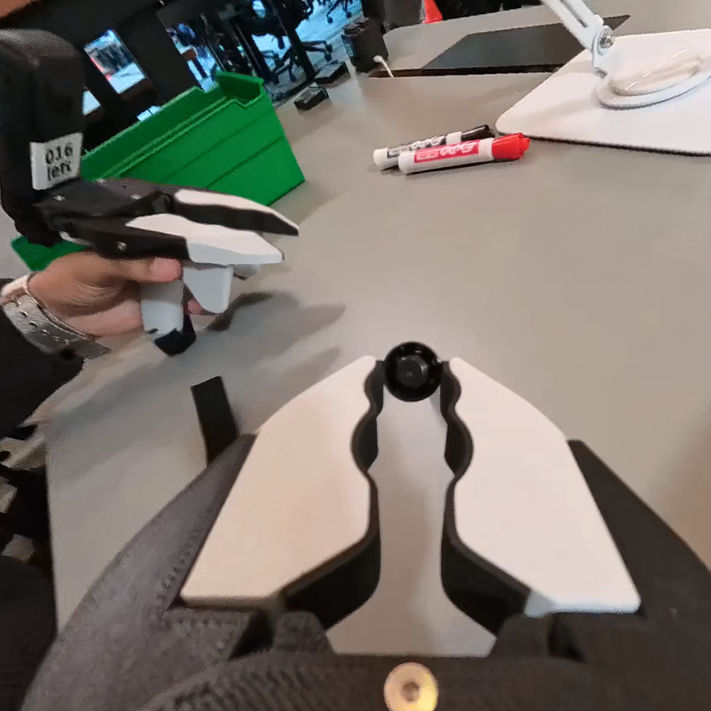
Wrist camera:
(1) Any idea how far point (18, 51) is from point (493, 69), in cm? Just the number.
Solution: 46.1
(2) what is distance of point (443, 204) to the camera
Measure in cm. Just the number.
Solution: 37.0
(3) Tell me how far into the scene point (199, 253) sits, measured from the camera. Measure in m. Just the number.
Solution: 0.296
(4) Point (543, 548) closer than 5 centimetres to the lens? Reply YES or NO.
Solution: NO
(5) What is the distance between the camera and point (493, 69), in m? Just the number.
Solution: 0.528
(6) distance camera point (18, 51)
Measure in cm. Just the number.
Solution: 27.1
